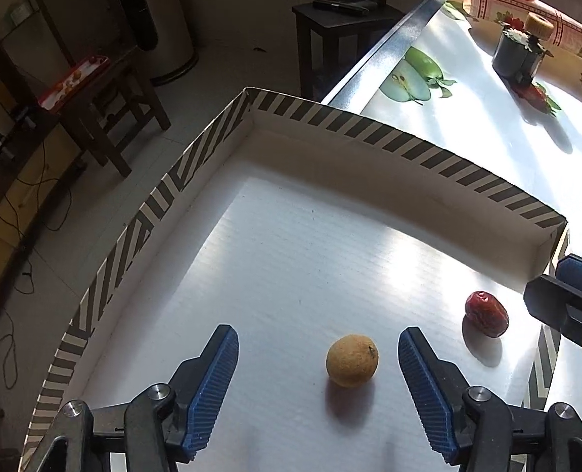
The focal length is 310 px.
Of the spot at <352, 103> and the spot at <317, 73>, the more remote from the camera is the spot at <317, 73>.
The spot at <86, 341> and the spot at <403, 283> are 178 millimetres apart.
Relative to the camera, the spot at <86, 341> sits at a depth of 133 millimetres.
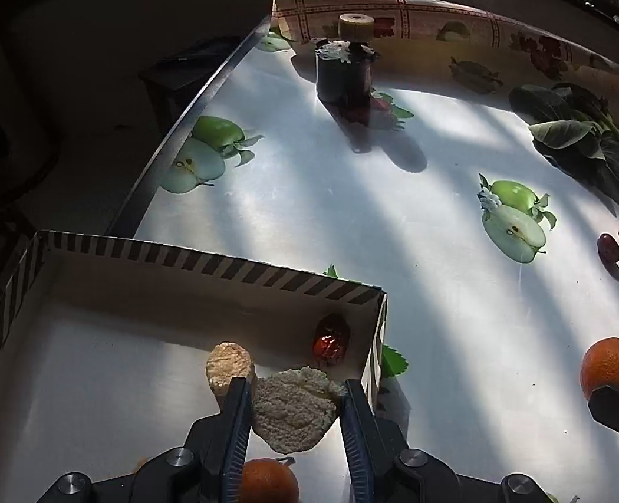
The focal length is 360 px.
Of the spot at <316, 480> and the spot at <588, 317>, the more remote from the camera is the spot at <588, 317>.
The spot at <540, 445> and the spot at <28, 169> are 1982 millimetres apart.
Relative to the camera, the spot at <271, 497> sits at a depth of 128 millimetres.
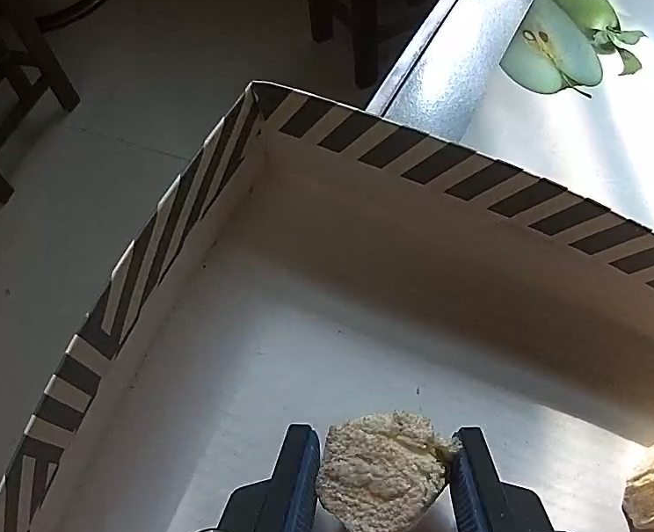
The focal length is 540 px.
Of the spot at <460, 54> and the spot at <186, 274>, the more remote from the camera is the spot at <460, 54>.
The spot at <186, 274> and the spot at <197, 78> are 1265 millimetres apart.
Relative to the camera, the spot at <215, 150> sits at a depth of 135 millimetres.
